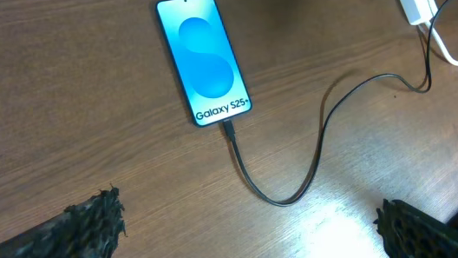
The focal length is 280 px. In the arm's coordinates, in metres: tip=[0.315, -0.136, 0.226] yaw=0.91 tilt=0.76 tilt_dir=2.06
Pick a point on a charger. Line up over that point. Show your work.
Charger: pixel (276, 203)
Spot straight below the gripper: (175, 187)
Gap right in the picture ≈ 0.125 m
Gap up in the picture ≈ -0.021 m
Picture right, in the arm's axes = (cos(yaw), sin(yaw)) = (cos(0.91), sin(0.91)) = (0.614, 0.790)
Picture up, in the arm's axes = (-sin(yaw), cos(yaw)) = (-0.790, 0.614)
Move = gap right * picture right + gap up * picture up = 0.125 * (0.614, 0.790) + (-0.021) * (-0.790, 0.614) = (0.093, 0.086) m
Target = tip + move = (0.315, -0.136) + (0.093, 0.086) = (0.408, -0.050) m
Distance to move = sqrt(0.093^2 + 0.086^2) = 0.127 m
Already lined up (within 0.02 m)? 0.127 >= 0.02, so no
